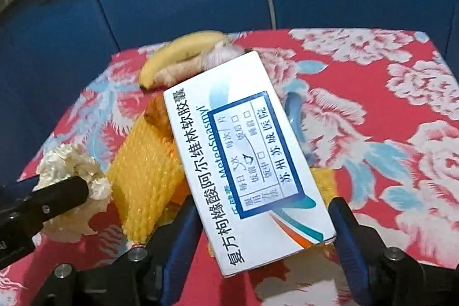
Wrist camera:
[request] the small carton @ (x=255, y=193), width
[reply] 49 millimetres
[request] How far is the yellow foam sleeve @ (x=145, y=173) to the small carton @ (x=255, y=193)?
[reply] 115 millimetres
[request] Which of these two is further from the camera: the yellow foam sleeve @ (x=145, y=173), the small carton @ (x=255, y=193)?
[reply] the yellow foam sleeve
